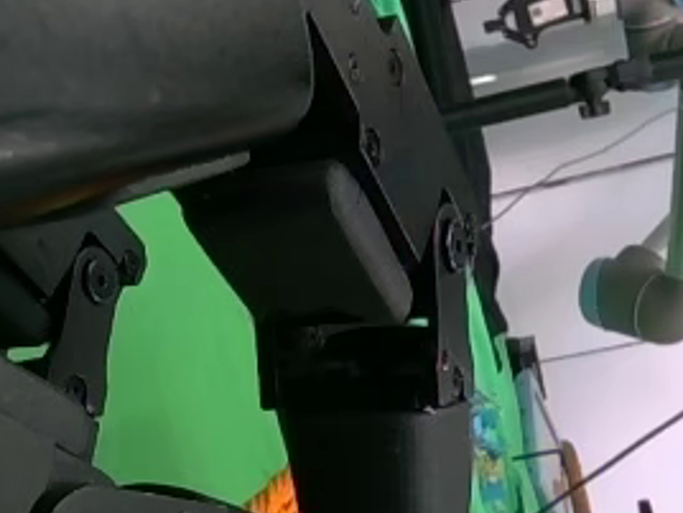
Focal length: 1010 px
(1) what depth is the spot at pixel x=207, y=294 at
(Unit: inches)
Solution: Roughly 23 inches.
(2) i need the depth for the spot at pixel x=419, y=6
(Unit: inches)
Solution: Its depth is about 48 inches.
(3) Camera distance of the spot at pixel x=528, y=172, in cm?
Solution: Roughly 197 centimetres.
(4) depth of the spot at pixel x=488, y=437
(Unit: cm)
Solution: The depth is 101 centimetres.
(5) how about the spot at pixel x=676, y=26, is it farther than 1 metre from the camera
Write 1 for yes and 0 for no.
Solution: 1
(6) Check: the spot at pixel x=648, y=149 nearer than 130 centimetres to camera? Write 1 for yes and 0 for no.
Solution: 0
